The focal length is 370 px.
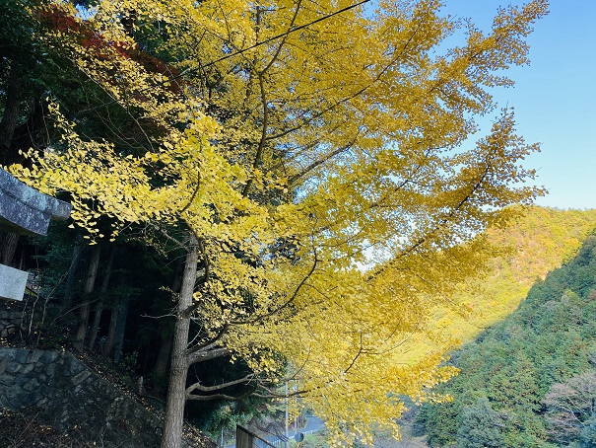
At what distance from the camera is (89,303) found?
708cm

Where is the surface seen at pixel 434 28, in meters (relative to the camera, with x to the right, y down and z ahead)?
(1.28, -1.83, 3.44)

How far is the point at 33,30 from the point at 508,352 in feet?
91.7

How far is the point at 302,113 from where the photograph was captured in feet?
15.3

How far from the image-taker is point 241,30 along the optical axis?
306cm

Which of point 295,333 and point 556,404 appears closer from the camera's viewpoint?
point 295,333

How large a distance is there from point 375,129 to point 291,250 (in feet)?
5.32

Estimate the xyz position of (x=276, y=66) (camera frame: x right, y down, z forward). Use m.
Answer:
(-0.25, -1.82, 4.26)

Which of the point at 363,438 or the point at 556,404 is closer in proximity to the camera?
the point at 363,438

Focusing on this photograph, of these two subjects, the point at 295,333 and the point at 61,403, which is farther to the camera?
the point at 61,403

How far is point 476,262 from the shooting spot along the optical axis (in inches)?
132

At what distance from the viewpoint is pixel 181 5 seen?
336cm

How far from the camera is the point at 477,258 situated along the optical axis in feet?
11.0

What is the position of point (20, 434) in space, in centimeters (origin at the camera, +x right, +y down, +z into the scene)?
(-370, 280, 490)

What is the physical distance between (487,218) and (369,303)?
1.29 metres

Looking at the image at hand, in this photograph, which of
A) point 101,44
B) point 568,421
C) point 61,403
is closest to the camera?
point 101,44

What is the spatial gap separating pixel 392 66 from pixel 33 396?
23.1 ft

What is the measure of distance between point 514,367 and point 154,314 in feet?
73.0

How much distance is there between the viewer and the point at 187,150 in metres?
2.32

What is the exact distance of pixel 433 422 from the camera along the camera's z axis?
25109 millimetres

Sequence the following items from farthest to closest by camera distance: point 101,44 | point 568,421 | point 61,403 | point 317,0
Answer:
point 568,421 → point 61,403 → point 101,44 → point 317,0

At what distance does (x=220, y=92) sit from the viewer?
5449mm

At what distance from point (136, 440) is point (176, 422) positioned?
2.36 meters
